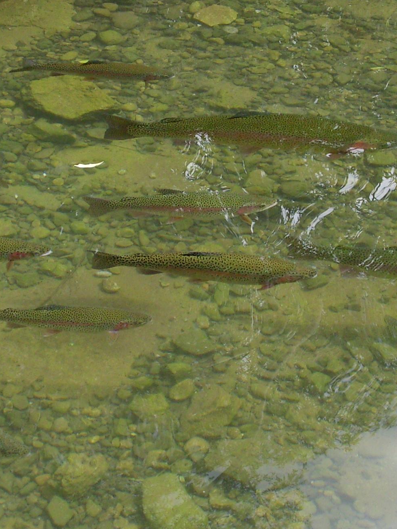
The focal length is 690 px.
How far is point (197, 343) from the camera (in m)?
3.78
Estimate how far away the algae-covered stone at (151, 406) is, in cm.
351.0
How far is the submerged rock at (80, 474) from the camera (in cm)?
323.4
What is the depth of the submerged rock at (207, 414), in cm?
348.4
